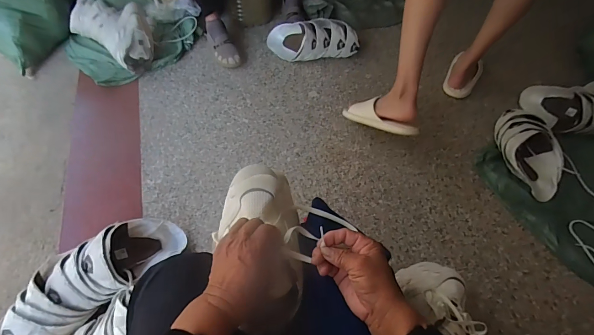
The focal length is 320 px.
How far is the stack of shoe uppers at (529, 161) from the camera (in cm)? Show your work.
Edges: (499, 117), (557, 189)
True size ≈ 29.9 cm
Size in the image = √((557 - 499)² + (189 - 117)²) = 92 px
Distance from the camera = focal length · true size / size in the image = 320 · 29.9 / 92 = 104.0 cm
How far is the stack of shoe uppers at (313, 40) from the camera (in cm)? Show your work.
Edges: (266, 44), (357, 36)
True size ≈ 37.3 cm
Size in the image = √((357 - 266)² + (44 - 36)²) = 91 px
Distance from the camera = focal length · true size / size in the image = 320 · 37.3 / 91 = 131.2 cm
